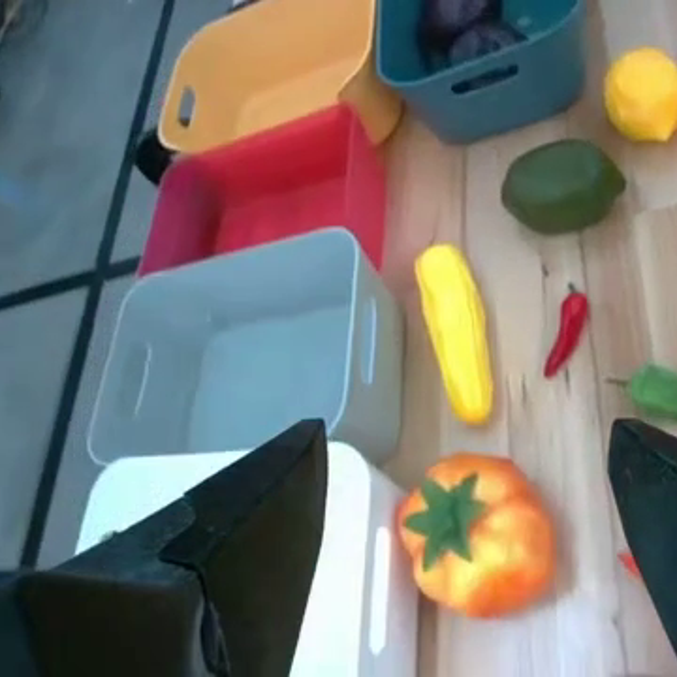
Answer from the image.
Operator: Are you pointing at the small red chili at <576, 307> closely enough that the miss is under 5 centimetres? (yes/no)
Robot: no
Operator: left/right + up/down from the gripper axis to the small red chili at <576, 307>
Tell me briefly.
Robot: It's 8.8 centimetres to the right and 4.9 centimetres down.
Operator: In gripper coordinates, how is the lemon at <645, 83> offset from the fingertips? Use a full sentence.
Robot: For the jaws to reach the lemon at <645, 83>, they need to travel 13.3 centimetres to the right, 7.9 centimetres up and 31.1 centimetres forward.
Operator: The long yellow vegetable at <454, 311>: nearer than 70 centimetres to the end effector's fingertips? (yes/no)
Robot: yes
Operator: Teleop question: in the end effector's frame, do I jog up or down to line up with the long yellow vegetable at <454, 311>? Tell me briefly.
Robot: Go down.
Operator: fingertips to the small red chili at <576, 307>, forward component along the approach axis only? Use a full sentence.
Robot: The approach-axis offset between the TCP and the small red chili at <576, 307> is 25.7 centimetres.
